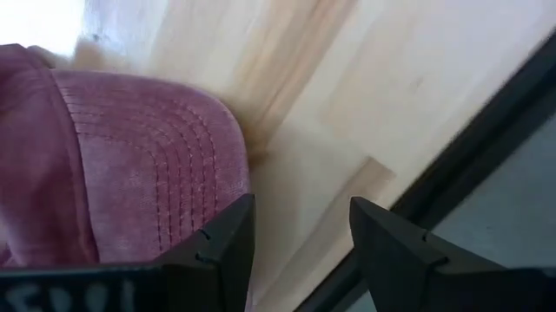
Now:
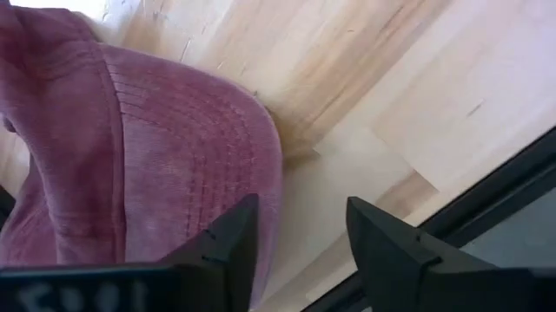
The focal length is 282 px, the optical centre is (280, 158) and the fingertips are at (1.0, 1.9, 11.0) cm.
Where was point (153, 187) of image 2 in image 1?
[118, 203]
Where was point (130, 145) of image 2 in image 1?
[89, 163]
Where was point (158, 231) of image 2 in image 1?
[131, 250]
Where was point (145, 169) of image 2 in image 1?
[107, 186]
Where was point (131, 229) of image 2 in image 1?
[103, 252]
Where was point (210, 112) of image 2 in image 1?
[168, 117]
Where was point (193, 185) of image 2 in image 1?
[158, 194]
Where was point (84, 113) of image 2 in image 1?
[37, 139]
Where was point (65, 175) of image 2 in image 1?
[20, 204]
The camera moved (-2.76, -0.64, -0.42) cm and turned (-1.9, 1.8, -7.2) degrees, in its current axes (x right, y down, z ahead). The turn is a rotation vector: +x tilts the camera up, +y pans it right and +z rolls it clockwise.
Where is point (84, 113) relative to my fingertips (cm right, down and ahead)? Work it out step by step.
Same point in image 1: (37, 139)
Lens distortion: small
Without the rotation = (37, 139) rotated by (1.9, -1.8, 7.2) degrees = (25, 97)
Disparity in x = 25 − 84 = -59 px
Pixels from centre = 25 − 280 = -255 px
Depth = (focal length × move right − pixels from centre × move ahead) ÷ disparity = (282 × (-2.76) − (-255) × (-0.42)) ÷ (-59) = (-778.32 − 107.1) ÷ (-59) = -885.42 ÷ (-59) = 15.0 cm
Right of the camera = (x − centre x) × depth ÷ focal length = (84 − 280) × 15.0 ÷ 282 = -10.4 cm
Down from the camera = (y − centre y) × depth ÷ focal length = (113 − 158) × 15.0 ÷ 282 = -2.4 cm
From the fingertips = (right, down, depth) − fingertips = (-10.4, -2.4, 15.0) − (1.0, 1.9, 11.0) = (-11.4, -4.3, 4.0) cm
Between the fingers? no
